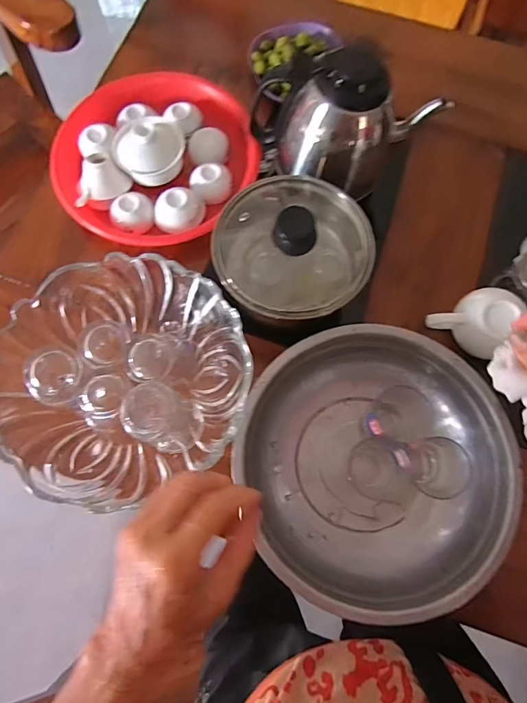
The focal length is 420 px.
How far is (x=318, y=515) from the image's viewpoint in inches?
17.36

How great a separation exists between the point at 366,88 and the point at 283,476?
407 mm

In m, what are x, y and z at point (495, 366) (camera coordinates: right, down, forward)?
(0.159, 0.010, 0.291)

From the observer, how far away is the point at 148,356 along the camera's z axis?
0.376 metres

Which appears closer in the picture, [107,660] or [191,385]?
[107,660]

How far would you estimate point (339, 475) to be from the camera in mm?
459

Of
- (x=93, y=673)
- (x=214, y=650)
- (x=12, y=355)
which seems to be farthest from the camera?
(x=214, y=650)

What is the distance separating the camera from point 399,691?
0.327m

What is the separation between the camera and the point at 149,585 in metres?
0.237

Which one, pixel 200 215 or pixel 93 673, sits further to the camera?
pixel 200 215

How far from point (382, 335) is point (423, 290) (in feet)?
0.488

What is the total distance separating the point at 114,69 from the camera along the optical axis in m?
0.631

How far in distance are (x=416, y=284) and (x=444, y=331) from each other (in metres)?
0.075

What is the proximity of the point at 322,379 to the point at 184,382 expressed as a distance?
0.149m

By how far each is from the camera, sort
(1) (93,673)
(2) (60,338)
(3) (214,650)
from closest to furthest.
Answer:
1. (1) (93,673)
2. (2) (60,338)
3. (3) (214,650)

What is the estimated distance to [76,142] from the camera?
54.9 cm

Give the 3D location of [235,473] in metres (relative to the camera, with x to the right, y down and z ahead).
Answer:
(-0.025, 0.112, 0.389)

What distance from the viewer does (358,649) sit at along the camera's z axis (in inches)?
14.44

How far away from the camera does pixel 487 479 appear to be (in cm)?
40.7

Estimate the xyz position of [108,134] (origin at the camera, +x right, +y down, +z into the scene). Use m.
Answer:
(-0.197, -0.276, 0.540)

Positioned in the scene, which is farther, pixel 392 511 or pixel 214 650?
pixel 214 650

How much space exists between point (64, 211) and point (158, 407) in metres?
0.316

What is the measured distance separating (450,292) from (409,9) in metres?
1.308
